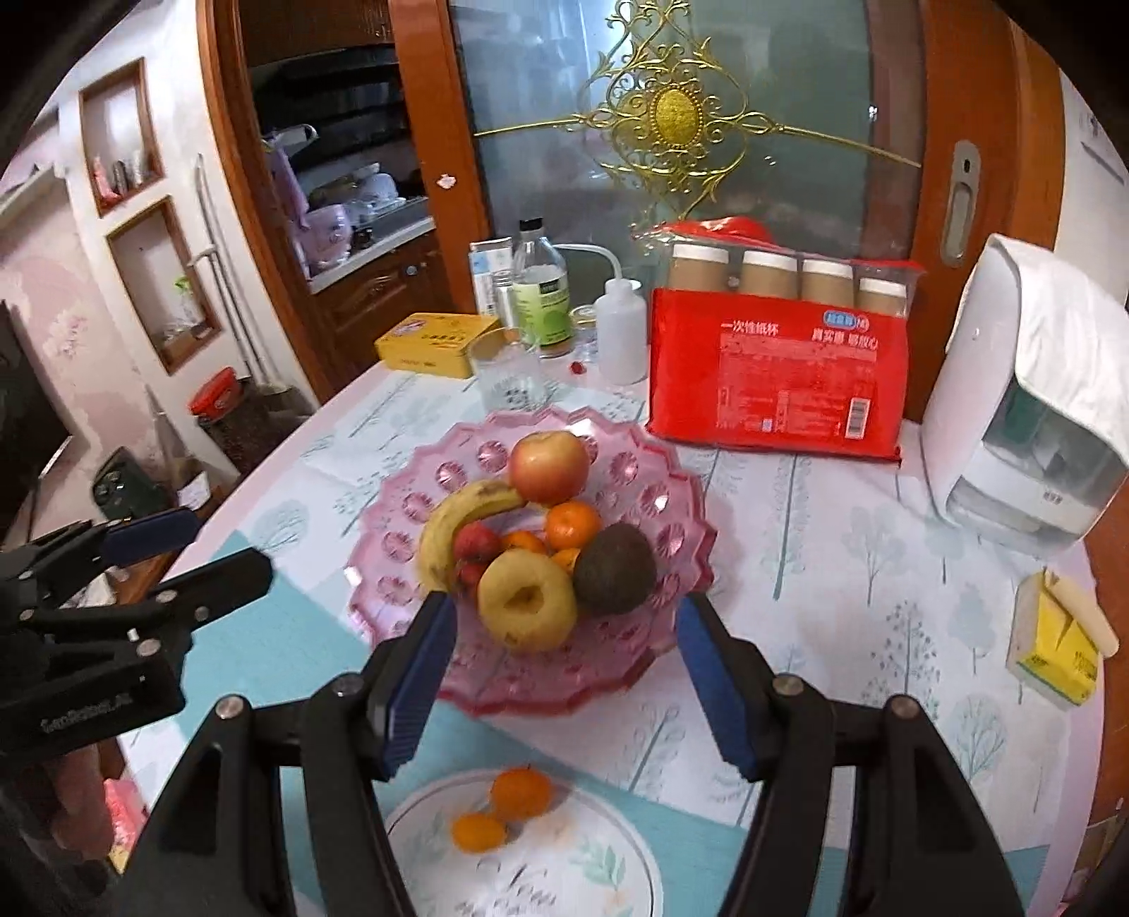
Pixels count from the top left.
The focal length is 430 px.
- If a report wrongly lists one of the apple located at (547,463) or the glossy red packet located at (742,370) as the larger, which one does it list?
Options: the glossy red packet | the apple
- the apple
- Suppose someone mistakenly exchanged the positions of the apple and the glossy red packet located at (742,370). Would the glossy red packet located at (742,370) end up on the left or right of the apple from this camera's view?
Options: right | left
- left
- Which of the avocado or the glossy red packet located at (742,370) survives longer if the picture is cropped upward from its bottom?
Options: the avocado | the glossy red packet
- the glossy red packet
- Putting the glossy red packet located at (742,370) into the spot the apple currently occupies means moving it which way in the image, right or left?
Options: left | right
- left
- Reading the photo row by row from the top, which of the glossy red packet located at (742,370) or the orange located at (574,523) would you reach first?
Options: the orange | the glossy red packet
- the glossy red packet
